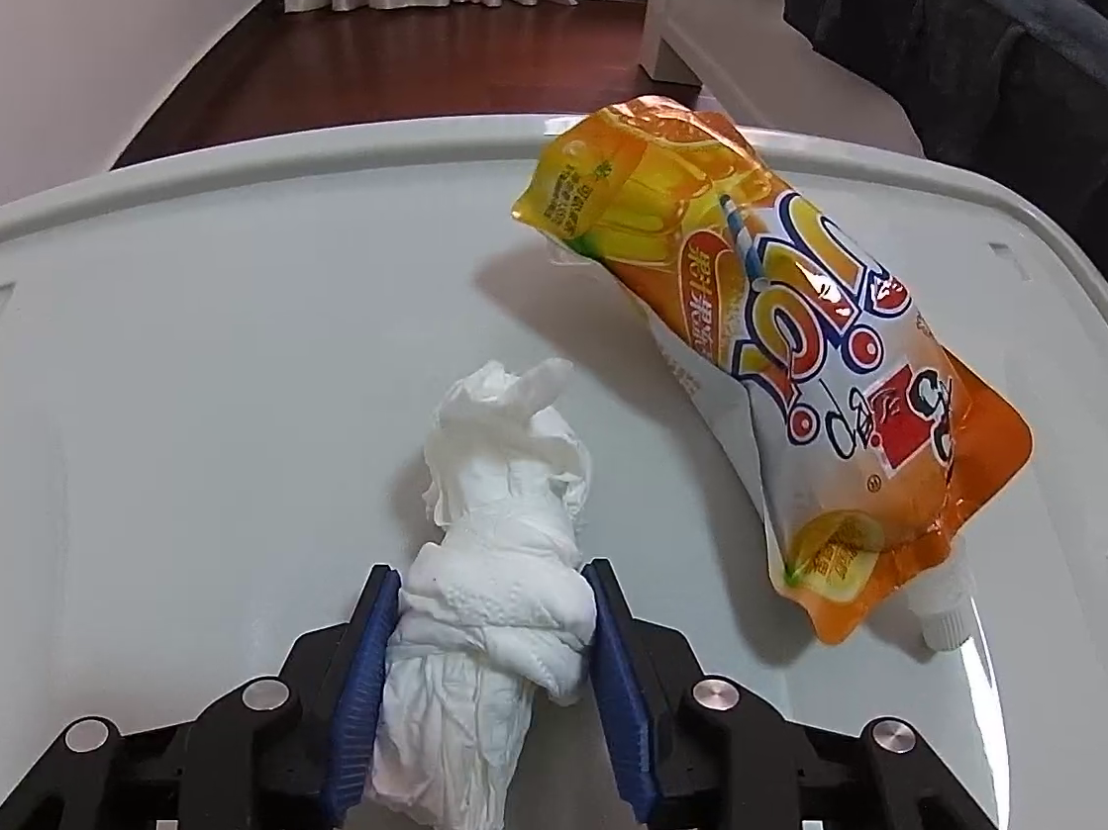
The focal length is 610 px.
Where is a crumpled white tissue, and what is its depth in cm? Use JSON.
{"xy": [490, 586], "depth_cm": 9.7}
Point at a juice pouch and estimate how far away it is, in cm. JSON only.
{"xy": [775, 349], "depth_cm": 11.6}
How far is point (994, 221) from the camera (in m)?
0.227
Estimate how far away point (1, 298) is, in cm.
17.9
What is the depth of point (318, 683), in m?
0.081
